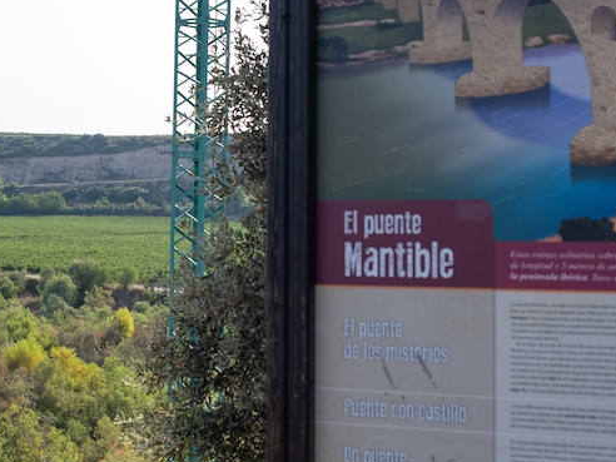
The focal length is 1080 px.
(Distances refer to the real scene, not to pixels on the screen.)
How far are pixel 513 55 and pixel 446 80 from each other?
0.14 metres

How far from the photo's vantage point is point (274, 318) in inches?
94.7

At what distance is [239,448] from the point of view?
14.7 feet

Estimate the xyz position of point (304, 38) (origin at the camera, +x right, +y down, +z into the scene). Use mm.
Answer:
(-11, -427, 2402)

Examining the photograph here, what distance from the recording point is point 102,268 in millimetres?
65236

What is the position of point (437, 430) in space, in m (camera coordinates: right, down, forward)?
(0.26, 0.41, 2.31)

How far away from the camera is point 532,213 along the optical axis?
2.28 metres

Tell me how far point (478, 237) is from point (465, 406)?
0.35 metres

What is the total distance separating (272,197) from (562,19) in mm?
710

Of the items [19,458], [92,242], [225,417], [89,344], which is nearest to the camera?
[225,417]

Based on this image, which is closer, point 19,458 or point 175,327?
point 175,327

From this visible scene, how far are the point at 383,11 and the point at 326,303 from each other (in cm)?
65

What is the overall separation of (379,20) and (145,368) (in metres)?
2.87

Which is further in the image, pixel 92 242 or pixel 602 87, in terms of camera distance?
pixel 92 242

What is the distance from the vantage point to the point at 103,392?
4123 cm

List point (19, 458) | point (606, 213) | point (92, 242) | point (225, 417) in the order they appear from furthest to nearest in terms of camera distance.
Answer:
point (92, 242), point (19, 458), point (225, 417), point (606, 213)

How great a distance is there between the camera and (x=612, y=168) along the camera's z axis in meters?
2.25

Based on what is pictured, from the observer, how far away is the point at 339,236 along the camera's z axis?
2393 mm

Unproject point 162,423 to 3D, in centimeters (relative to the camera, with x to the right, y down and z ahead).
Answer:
(-64, 84, 469)

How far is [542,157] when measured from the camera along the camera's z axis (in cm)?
229

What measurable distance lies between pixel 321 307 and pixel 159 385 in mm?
2937

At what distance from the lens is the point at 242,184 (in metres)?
4.60

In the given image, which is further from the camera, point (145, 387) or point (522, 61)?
point (145, 387)
